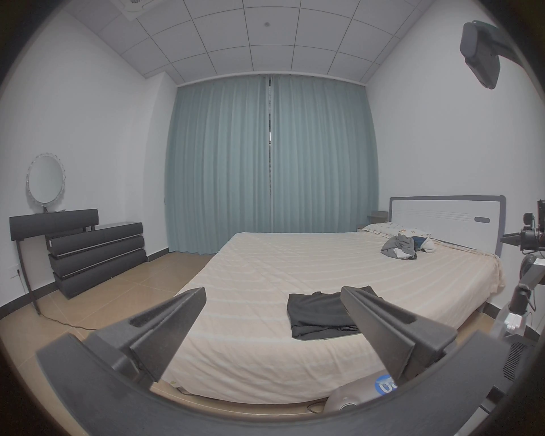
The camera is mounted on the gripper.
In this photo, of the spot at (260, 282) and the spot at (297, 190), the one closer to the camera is the spot at (260, 282).
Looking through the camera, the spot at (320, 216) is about 201 cm away.
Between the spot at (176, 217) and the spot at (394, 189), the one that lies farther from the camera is the spot at (176, 217).
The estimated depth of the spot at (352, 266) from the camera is 71 cm.
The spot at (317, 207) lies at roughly 200 cm from the camera.
